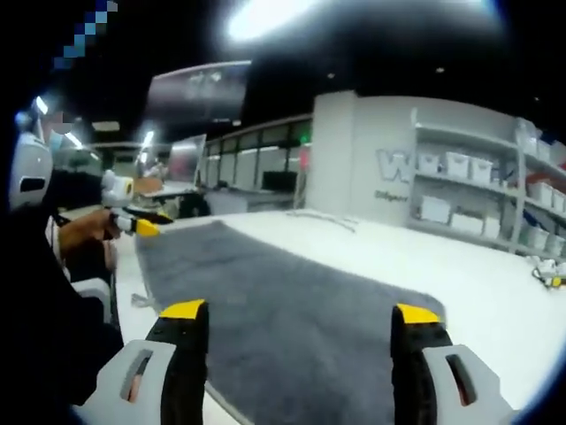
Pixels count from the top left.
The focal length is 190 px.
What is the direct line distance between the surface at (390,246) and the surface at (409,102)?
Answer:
approx. 291.0 centimeters
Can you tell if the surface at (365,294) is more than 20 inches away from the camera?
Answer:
no
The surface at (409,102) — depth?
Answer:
approx. 214.4 centimeters
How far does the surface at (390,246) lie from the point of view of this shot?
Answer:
approx. 60.8 centimeters
